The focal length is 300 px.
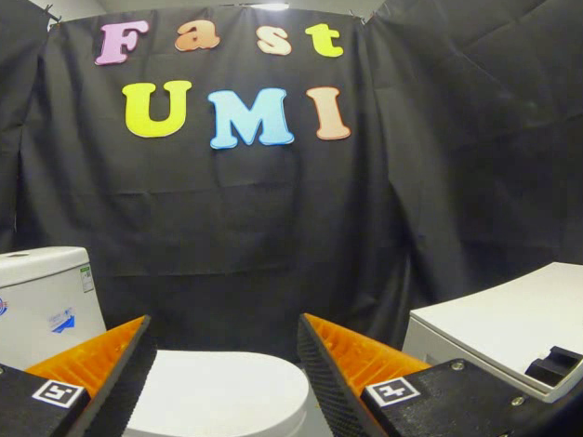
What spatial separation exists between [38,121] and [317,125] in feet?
4.32

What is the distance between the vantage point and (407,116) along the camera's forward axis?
1.18 meters

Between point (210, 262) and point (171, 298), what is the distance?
0.768 ft

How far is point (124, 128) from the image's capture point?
113.3 cm

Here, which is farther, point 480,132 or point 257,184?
point 257,184

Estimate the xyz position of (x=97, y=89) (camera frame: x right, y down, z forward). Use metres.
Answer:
(-0.888, -0.688, 1.089)

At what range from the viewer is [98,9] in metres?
1.98

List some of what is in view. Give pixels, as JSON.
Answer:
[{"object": "toilet lid", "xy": [215, 403]}]

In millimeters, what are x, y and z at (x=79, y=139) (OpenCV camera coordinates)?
(-913, -384, 1051)

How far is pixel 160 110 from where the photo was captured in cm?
119.9

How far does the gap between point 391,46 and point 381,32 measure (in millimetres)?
155

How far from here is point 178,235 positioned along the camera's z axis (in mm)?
1139

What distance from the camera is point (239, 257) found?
1186 mm

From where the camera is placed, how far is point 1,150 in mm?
806

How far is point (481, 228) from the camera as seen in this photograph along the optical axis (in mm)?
874

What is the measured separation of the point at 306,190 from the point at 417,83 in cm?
72.3

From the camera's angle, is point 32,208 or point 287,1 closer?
point 32,208
